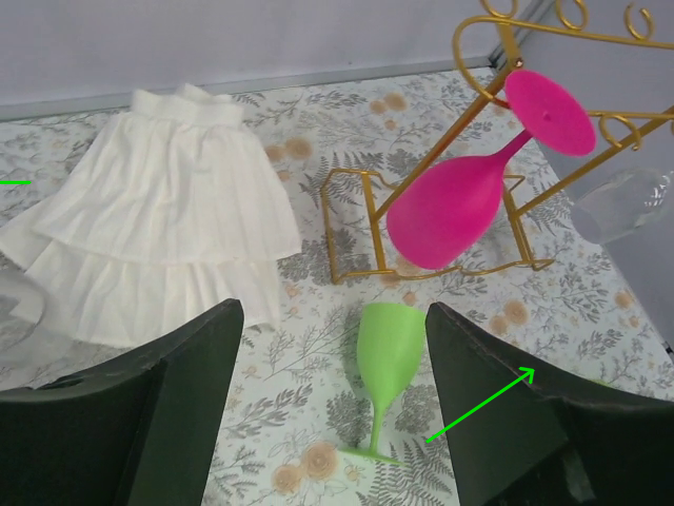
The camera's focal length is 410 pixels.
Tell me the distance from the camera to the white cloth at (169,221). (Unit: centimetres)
46.9 cm
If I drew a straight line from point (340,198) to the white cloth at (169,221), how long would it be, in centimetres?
24.4 cm
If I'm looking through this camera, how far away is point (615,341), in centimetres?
64.9 cm
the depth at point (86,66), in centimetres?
52.3 cm
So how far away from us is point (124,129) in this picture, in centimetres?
49.0 cm
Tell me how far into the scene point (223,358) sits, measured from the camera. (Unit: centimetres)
12.7 cm
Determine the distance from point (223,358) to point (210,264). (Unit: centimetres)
35.5 cm
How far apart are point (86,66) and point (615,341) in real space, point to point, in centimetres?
86.7 cm
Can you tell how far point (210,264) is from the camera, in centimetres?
46.4 cm
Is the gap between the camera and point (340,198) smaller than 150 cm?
yes
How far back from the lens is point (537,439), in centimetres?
6.6 cm
